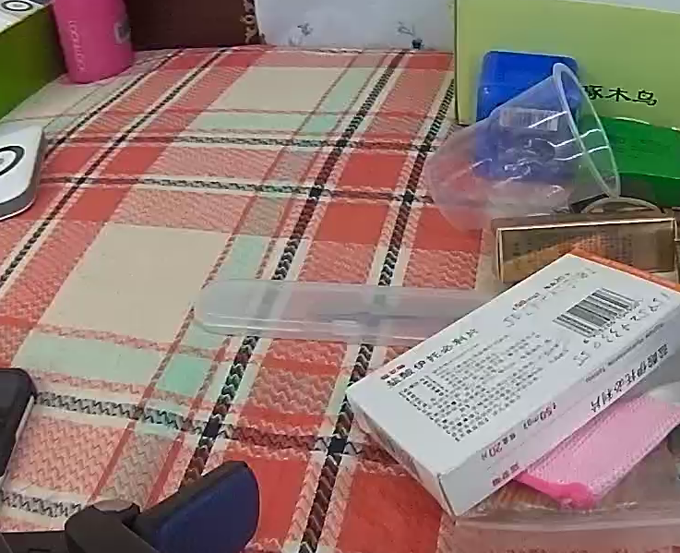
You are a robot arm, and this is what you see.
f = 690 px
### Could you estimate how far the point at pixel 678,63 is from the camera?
13.6 in

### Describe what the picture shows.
A table covered with a red, cream and green plaid cloth holds a white box with Chinese text, a tilted clear plastic cup, a long translucent case, a pink mesh item and several other boxes, with dark objects at the lower left.

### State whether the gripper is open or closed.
Can't tell for sure from this view.

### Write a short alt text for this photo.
A white medicine box, a clear plastic cup and other small items on a plaid tablecloth.

